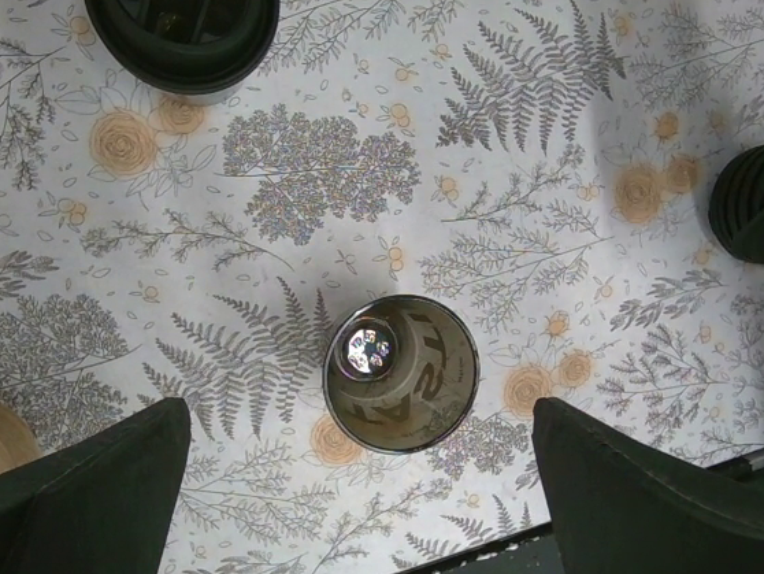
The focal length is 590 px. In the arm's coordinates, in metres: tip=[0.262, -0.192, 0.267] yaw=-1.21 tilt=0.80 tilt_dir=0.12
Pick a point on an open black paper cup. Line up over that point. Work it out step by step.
Open black paper cup: pixel (400, 371)
Spot straight below the gripper: (276, 319)
Gap right in the picture ≈ 0.085 m
Gap up in the picture ≈ -0.038 m
Picture right, in the arm's axes = (cos(yaw), sin(yaw)) = (cos(-1.21), sin(-1.21)) = (0.353, -0.936)
Picture up, in the arm's axes = (-sin(yaw), cos(yaw)) = (0.936, 0.353)
Move = gap right × picture right + gap up × picture up = 0.085 × (0.353, -0.936) + (-0.038) × (0.936, 0.353) = (-0.006, -0.093) m
New position = tip + move = (0.262, -0.192) + (-0.006, -0.093) = (0.256, -0.285) m
Length of the move = √((-0.006)² + (-0.093)²) = 0.093 m
Lined up to begin with (within 0.02 m)? 0.093 ≥ 0.02, so no
